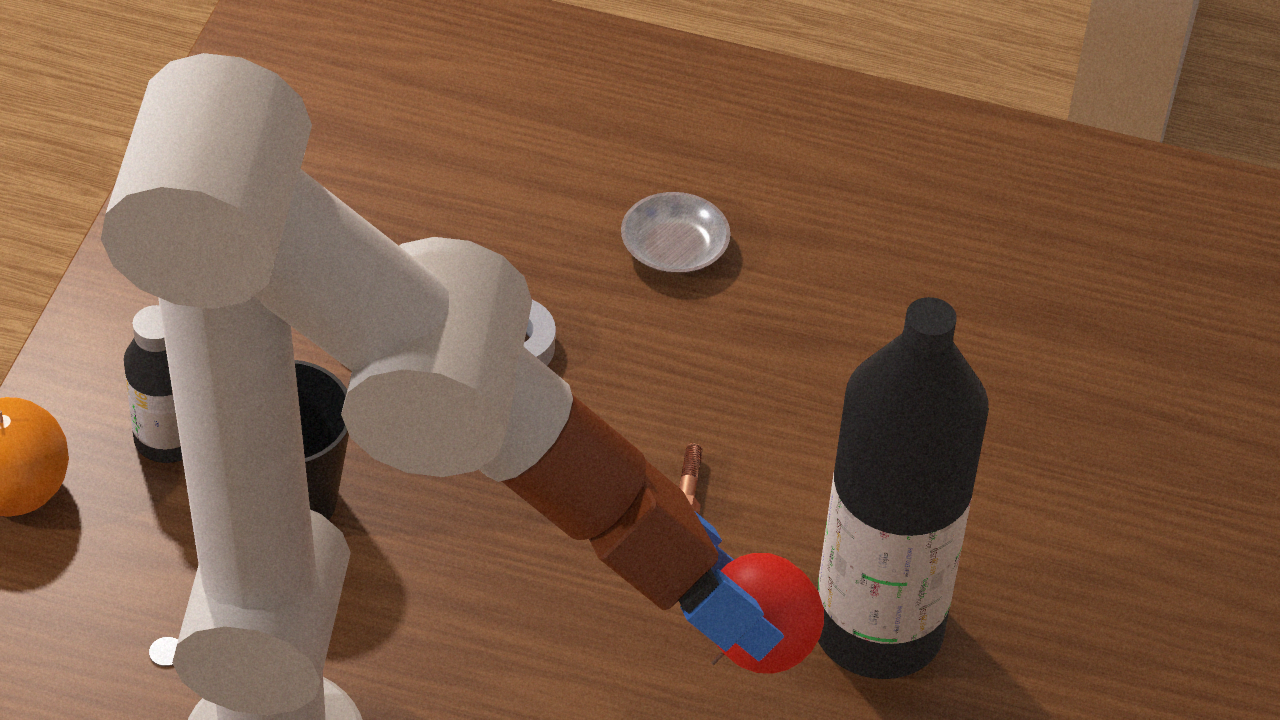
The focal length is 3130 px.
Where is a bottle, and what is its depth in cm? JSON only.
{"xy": [901, 498], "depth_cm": 191.4}
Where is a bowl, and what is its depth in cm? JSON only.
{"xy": [675, 232], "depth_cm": 230.7}
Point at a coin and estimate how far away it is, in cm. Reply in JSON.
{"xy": [163, 651], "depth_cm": 204.7}
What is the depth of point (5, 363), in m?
3.302
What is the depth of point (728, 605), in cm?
173.7
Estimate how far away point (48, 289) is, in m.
3.373
